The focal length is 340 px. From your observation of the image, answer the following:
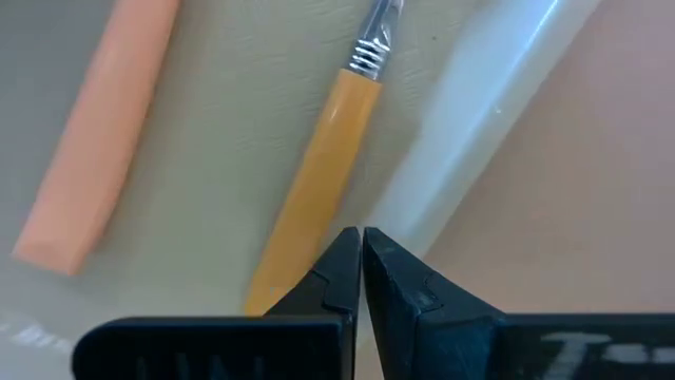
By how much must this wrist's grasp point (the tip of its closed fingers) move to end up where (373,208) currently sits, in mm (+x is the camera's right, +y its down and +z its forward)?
(4, -12, 24)

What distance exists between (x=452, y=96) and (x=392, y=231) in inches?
2.15

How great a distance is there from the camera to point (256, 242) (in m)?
0.136

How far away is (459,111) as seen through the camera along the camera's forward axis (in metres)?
0.124

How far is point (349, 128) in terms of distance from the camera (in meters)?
0.118

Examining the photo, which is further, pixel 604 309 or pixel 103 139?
pixel 604 309

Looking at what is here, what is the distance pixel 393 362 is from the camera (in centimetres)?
7.7

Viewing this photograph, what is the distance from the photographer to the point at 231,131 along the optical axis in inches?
4.87

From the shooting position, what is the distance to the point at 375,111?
12.3 centimetres

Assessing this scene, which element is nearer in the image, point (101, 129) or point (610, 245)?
point (101, 129)

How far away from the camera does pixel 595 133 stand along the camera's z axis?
0.443 ft

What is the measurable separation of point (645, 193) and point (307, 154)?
0.144 metres

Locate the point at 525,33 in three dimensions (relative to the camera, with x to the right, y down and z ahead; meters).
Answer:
(0.066, -0.054, 0.117)

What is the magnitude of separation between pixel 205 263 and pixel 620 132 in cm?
17.4

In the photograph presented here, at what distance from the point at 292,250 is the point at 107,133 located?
74mm

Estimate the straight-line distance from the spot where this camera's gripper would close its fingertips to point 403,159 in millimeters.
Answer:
39

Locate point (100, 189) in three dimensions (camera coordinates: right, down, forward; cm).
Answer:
(-8.0, -0.1, 11.6)

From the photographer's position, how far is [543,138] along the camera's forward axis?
0.135 meters

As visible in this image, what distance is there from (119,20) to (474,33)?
0.114 metres

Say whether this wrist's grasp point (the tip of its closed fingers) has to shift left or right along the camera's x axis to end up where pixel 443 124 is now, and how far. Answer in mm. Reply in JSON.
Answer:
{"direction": "right", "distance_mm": 29}

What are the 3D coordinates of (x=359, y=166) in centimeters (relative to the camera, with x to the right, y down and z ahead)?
(0.9, -0.9, 12.8)

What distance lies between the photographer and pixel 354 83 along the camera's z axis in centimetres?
11.5

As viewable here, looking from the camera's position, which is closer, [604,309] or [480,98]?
[480,98]

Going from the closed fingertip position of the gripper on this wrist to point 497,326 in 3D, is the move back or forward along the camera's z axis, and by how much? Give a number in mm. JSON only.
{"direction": "back", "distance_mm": 71}

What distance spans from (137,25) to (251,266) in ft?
0.302
